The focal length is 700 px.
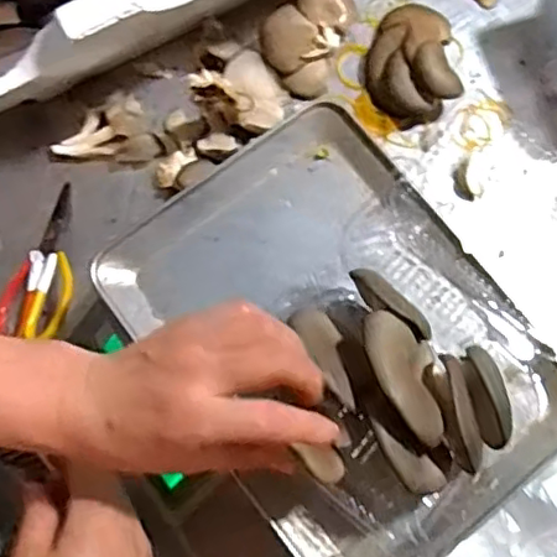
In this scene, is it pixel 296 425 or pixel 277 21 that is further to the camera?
pixel 277 21

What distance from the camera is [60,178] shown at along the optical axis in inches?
26.49

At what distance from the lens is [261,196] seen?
55.3 centimetres

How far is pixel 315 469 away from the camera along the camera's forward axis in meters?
0.424

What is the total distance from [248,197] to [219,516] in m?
0.245

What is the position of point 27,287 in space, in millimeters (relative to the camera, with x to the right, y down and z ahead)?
(-211, 8, 628)

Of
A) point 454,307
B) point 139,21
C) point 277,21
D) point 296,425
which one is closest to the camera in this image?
point 296,425

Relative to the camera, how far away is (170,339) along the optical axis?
0.391m

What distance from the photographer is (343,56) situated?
0.686m

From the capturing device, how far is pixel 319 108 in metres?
0.552

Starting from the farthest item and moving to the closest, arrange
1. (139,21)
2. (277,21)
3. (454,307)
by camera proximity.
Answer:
1. (277,21)
2. (139,21)
3. (454,307)

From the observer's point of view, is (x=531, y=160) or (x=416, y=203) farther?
(x=531, y=160)

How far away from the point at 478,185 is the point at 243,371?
37.0 centimetres

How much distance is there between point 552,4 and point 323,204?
29.3 cm

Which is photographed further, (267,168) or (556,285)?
(556,285)

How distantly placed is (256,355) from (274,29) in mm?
394

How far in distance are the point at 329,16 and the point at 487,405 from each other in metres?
0.402

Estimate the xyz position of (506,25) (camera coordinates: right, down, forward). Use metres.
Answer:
(0.227, -0.252, 0.680)

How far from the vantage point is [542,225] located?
647mm

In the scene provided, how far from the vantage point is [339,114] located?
54.9 cm

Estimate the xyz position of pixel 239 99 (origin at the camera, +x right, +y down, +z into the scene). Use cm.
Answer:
(-3.3, -15.7, 62.8)

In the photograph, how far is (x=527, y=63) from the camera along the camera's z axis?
672 millimetres

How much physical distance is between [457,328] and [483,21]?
0.344m
